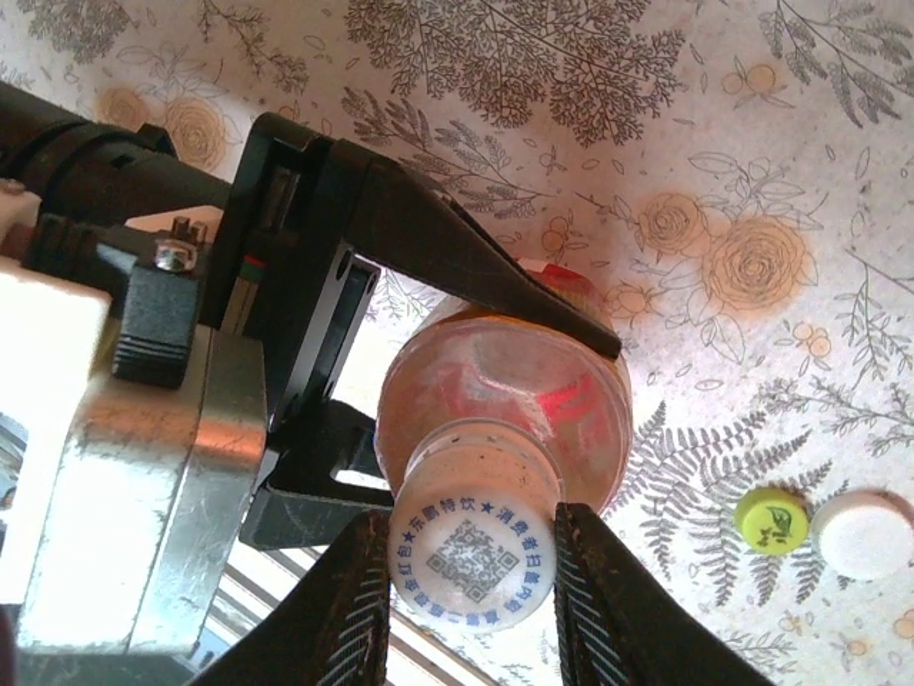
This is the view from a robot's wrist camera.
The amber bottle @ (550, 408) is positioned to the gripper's right.
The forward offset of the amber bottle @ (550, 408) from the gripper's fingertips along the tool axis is 1.5 inches.
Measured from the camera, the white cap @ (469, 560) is 3.5 inches away.
